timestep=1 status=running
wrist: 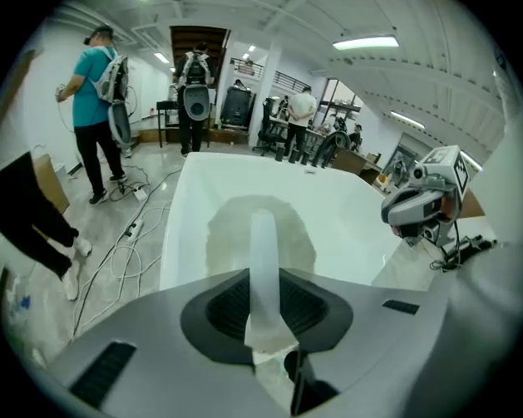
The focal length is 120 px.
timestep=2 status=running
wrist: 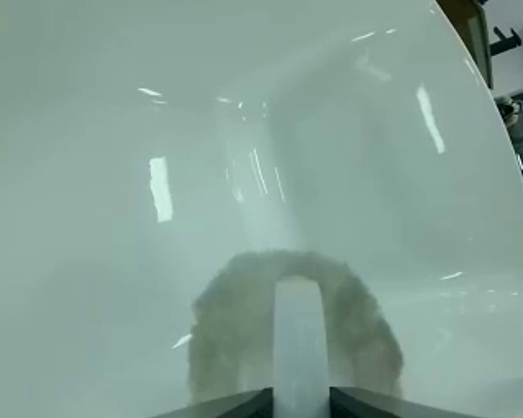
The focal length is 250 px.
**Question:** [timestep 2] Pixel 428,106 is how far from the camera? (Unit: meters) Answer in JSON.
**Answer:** {"estimate_m": 0.39}

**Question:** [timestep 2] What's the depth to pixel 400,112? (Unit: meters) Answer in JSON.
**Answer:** {"estimate_m": 0.41}

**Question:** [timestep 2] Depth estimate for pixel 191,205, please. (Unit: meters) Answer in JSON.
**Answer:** {"estimate_m": 0.42}

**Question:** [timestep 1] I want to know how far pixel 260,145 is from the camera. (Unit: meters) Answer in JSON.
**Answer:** {"estimate_m": 2.86}

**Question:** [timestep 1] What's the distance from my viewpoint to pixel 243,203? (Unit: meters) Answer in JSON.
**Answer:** {"estimate_m": 0.70}

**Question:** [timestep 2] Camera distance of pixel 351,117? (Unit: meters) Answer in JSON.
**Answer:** {"estimate_m": 0.46}

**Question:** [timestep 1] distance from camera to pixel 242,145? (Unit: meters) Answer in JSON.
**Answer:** {"estimate_m": 2.70}

